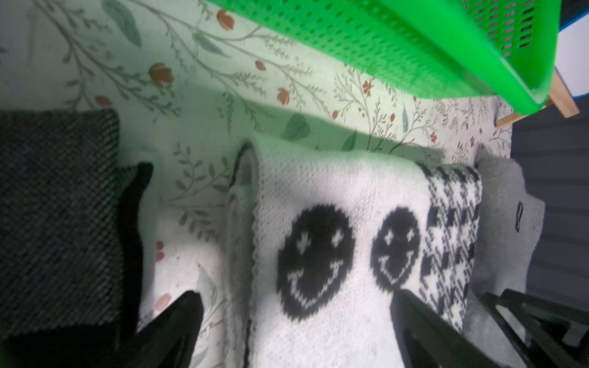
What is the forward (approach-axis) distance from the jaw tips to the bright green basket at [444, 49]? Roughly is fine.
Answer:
5 centimetres
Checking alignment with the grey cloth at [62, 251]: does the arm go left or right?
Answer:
left
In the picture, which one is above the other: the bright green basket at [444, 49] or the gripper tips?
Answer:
the bright green basket at [444, 49]
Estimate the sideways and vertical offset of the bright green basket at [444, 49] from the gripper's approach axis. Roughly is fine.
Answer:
right: 7 centimetres and up: 10 centimetres
